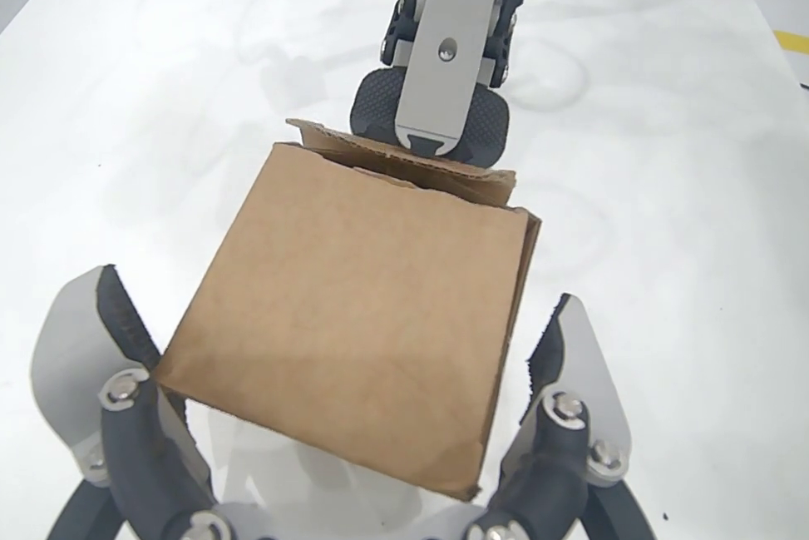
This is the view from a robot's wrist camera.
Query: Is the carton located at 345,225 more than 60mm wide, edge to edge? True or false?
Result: true
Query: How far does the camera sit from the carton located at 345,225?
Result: 5in
